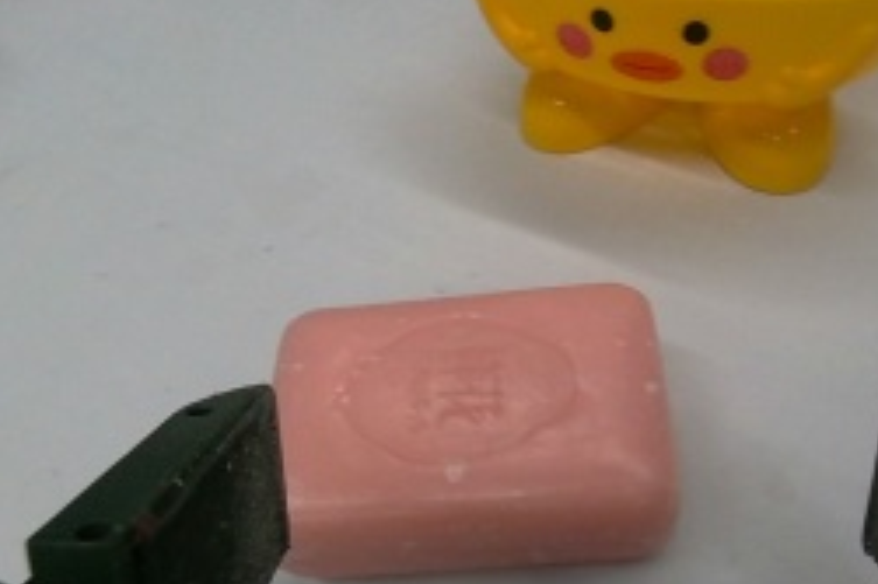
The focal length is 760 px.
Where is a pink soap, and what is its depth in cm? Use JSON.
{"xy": [480, 431], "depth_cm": 13.5}
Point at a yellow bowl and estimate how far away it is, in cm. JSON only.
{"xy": [701, 64], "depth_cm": 16.8}
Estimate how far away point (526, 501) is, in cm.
13.0
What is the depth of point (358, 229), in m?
0.21
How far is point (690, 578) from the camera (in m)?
0.14
